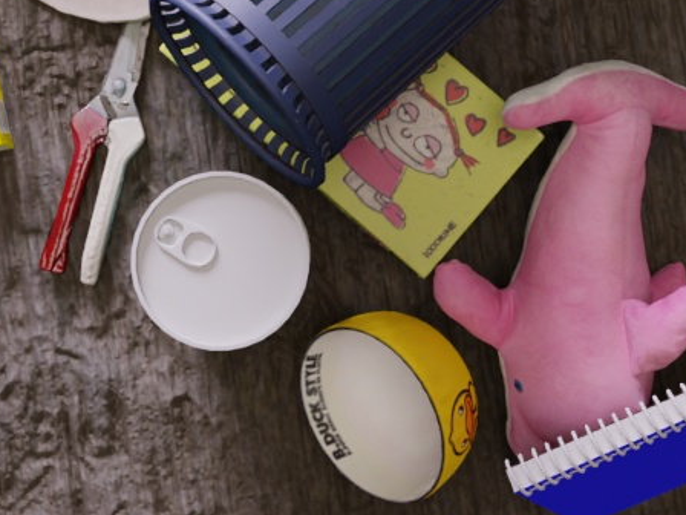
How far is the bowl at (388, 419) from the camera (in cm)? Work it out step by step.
Edge pixels: (388, 310), (388, 501)
Real size ≈ 11.9 cm
Apparent size = 501 - 310 = 191 px
Focal length ≈ 1410 px
Depth = focal length · real size / apparent size = 1410 · 11.9 / 191 = 87.8 cm
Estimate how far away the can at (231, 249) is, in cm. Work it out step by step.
Edge pixels: (130, 261), (310, 261)
Real size ≈ 11.0 cm
Apparent size = 310 - 130 = 180 px
Depth = focal length · real size / apparent size = 1410 · 11.0 / 180 = 86.2 cm
